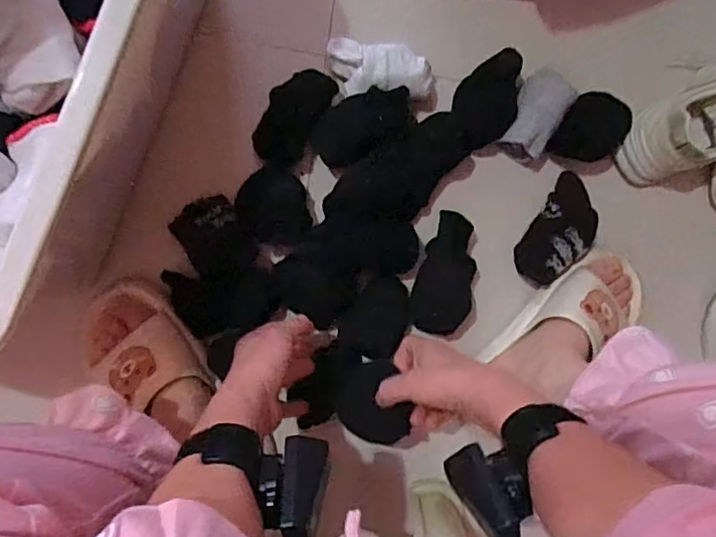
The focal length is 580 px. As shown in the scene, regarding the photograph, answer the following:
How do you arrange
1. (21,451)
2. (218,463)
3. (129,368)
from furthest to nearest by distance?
(129,368) > (218,463) > (21,451)

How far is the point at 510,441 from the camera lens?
417mm

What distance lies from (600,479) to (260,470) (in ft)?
0.705

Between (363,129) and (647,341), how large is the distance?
1.130 feet

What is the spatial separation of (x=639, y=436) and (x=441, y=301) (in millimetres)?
255

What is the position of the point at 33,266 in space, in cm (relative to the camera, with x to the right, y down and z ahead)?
(-19.7, -0.1, 35.2)

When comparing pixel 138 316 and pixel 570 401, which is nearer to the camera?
pixel 570 401

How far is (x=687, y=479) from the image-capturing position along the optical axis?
38.3 cm

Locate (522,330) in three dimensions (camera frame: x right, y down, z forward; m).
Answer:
(0.184, 0.069, 0.649)

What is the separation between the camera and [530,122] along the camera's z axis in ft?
2.052

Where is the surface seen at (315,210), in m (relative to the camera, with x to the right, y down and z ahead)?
(-0.047, -0.063, 0.631)

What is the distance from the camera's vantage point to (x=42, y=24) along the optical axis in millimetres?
431

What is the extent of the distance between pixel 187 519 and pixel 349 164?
1.370 ft

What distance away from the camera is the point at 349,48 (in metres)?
0.622

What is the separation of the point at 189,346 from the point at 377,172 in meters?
0.271

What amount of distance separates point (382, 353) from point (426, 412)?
10.5 cm

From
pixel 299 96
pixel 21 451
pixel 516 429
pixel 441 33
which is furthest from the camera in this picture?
pixel 441 33

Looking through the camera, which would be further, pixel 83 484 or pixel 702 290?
pixel 702 290

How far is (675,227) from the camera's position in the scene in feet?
2.297

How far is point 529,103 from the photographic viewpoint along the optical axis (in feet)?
2.085

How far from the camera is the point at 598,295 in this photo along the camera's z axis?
24.54 inches

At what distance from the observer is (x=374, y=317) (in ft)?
2.094

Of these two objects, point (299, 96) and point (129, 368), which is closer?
point (129, 368)
